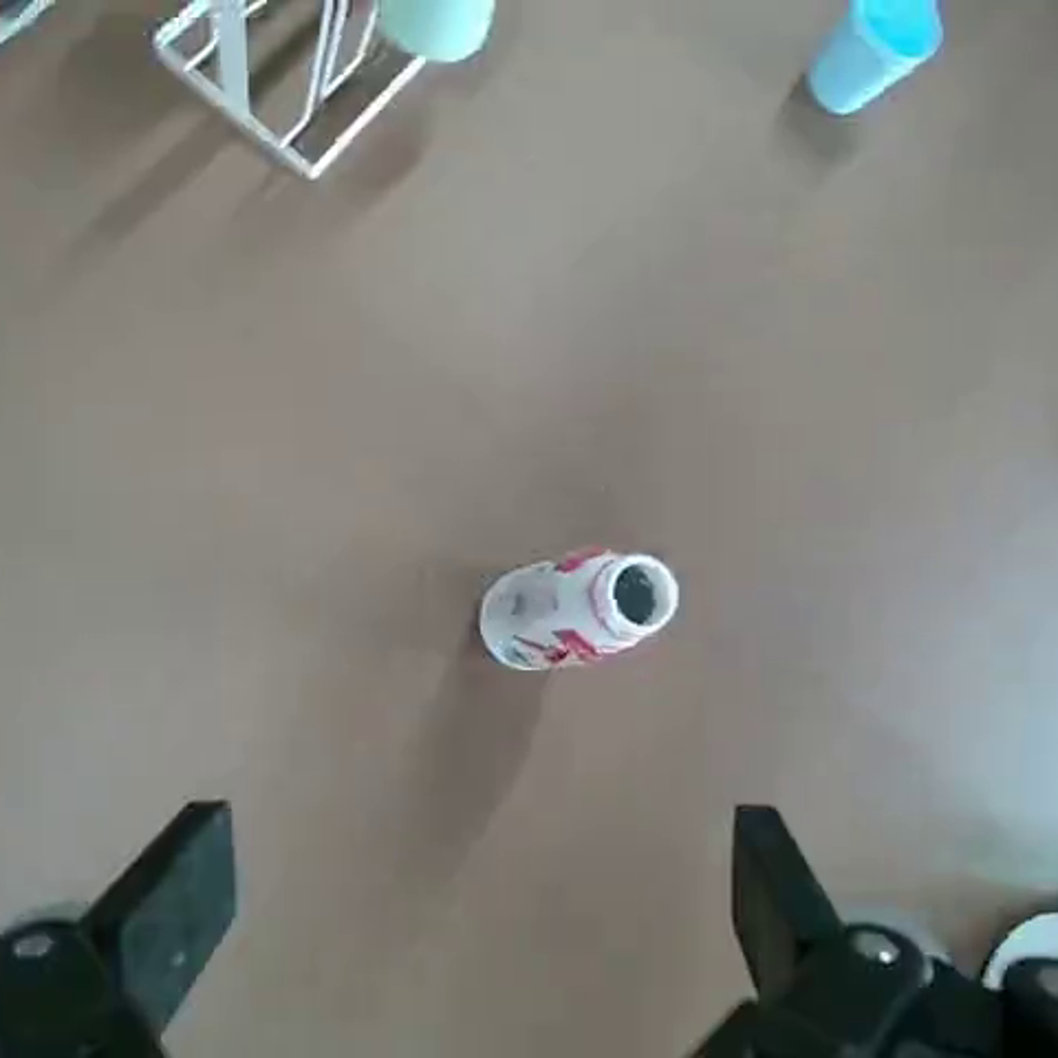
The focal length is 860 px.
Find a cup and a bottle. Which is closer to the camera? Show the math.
Cup: pixel (871, 47), depth ≈ 64.5 cm
Bottle: pixel (576, 609), depth ≈ 41.9 cm
Comparison: 41.9 < 64.5
Closer to the camera: bottle
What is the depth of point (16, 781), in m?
0.482
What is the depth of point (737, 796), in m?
0.610
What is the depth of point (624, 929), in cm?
57.2
